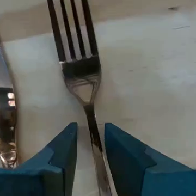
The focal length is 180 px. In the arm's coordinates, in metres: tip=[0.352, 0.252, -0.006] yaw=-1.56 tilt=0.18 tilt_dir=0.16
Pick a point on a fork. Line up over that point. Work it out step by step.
Fork: at (75, 60)
Where the gripper would land: (90, 130)
Error right in the image ≈ -0.009 m
Error up in the image ≈ 0.042 m
Image right, in the arm's axes = (cos(yaw), sin(yaw)) = (cos(-1.56), sin(-1.56)) = (0.011, -1.000)
Image up, in the arm's axes = (-sin(yaw), cos(yaw)) = (1.000, 0.011)
Move = error right × image right + error up × image up = -0.009 × (0.011, -1.000) + 0.042 × (1.000, 0.011) = (0.042, 0.009) m
New position = tip + move = (0.352, 0.252) + (0.042, 0.009) = (0.394, 0.261) m
Distance to move = √(0.042² + 0.009²) = 0.043 m
Lined up already (within 0.02 m)? 0.043 ≥ 0.02, so no
